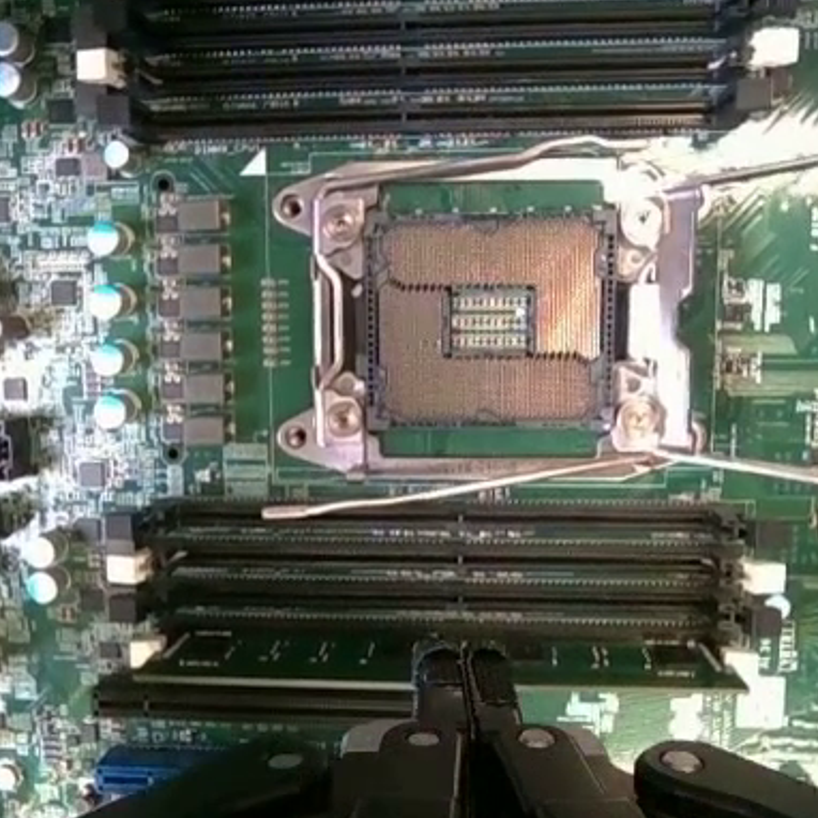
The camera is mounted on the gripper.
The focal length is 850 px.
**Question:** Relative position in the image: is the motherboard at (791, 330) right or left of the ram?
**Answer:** right

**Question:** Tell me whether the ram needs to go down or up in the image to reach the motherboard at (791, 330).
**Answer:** up

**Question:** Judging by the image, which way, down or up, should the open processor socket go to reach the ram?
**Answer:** down

